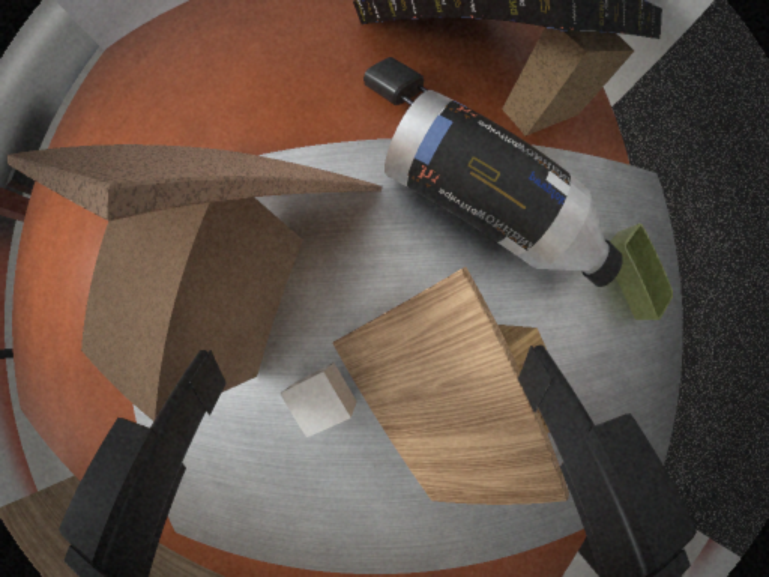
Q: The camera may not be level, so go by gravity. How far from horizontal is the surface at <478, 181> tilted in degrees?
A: 43 degrees
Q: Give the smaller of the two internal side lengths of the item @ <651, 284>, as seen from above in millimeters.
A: 34 mm
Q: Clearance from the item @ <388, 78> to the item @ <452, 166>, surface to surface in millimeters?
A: 18 mm
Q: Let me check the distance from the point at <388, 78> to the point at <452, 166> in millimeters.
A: 111 mm
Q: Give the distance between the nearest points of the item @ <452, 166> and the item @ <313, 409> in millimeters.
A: 116 mm
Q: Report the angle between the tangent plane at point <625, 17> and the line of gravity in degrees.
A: 30 degrees
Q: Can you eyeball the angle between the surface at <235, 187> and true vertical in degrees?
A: 1 degree
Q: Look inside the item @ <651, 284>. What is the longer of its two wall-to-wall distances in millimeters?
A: 71 mm
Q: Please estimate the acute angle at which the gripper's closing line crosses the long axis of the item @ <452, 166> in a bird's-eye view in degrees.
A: 33 degrees
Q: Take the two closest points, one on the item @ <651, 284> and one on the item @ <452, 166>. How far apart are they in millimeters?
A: 22 mm
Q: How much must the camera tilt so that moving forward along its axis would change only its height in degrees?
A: 5 degrees
